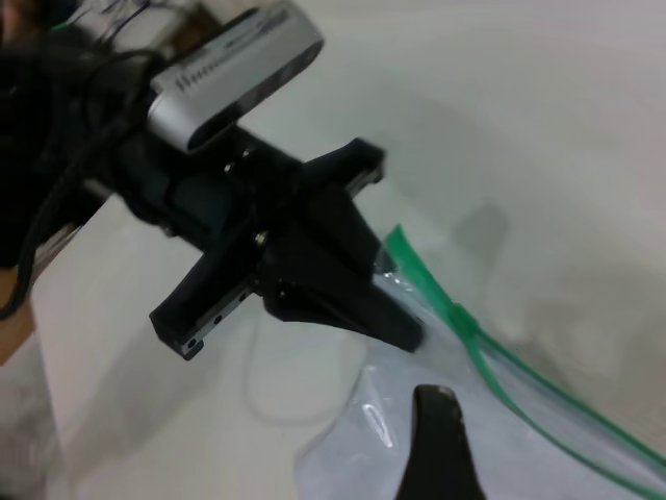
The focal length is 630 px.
Looking at this photo, is the point at (136, 270) or the point at (322, 357) farther from where the picture was taken? The point at (136, 270)
Checking: how far is the point at (249, 352) from my camera right now? A rough figure will do. Approx. 444 mm
The point at (523, 300) is it farther from camera than the point at (401, 89)? No
How far away from the viewer does the point at (643, 99) sit? A rough figure will do. Approx. 354 mm
Give the depth of the point at (655, 195) relative to the camera. A rough figure will do. Approx. 323 mm
